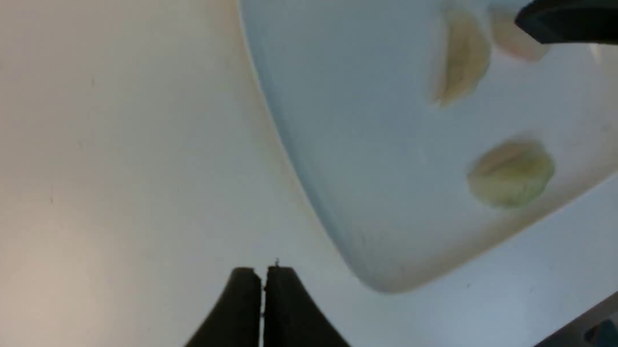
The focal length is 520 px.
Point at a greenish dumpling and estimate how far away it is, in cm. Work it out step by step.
Pixel: (512, 173)
Edge pixels: (480, 200), (544, 148)
Span in pixels = √((544 − 480)² + (200 − 148)²) = 82 px
True span ≈ 5.6 cm
Depth = focal length × true span / span in pixels = 520 × 5.6 / 82 = 35.5 cm
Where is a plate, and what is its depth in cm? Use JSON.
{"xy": [343, 135], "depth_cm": 33.3}
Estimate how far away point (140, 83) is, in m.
0.31
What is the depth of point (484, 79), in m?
0.35
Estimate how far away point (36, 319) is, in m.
0.31
